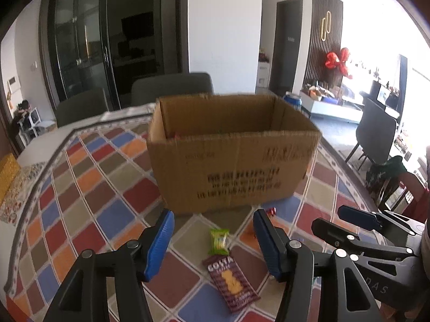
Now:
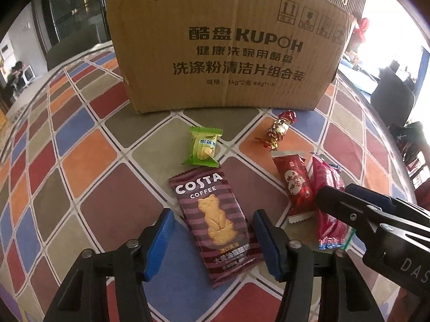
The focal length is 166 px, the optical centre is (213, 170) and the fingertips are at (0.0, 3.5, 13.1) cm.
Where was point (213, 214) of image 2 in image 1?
[229, 279]
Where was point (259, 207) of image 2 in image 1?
[254, 273]
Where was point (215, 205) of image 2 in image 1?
[230, 274]
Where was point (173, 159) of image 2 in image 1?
[201, 249]
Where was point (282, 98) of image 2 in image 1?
[268, 196]
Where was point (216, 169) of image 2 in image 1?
[228, 255]
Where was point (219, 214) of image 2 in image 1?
[233, 279]
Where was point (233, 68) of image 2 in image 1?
[234, 191]
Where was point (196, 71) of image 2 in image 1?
[212, 195]
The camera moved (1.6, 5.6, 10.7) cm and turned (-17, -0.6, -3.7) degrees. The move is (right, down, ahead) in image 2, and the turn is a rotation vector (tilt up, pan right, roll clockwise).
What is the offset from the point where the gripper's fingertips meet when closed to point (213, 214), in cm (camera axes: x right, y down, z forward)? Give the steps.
Same point in image 1: (229, 279)
Lens distortion: too large to triangulate
Depth ≈ 11.7 cm
Right of the camera = (x − centre x) × depth / focal length = (213 − 213) × 11.7 / 166 = 0.0 cm
Down from the camera = (y − centre y) × depth / focal length = (214 − 170) × 11.7 / 166 = 3.1 cm
Offset = (right, down, depth) − fingertips = (0.0, 3.1, 11.7) − (0.0, 3.5, 13.1) = (0.0, -0.4, -1.4) cm
Between the fingers? yes
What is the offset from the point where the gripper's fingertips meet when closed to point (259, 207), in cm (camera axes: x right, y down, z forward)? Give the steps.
Same point in image 1: (254, 273)
Lens distortion: too large to triangulate
Depth ≈ 12.9 cm
Right of the camera ≈ 3.8 cm
Down from the camera ≈ 3.0 cm
Offset = (right, down, depth) − fingertips = (3.8, 3.0, 12.9) − (0.0, 3.5, 13.1) = (3.8, -0.5, -0.2) cm
Between the fingers? maybe
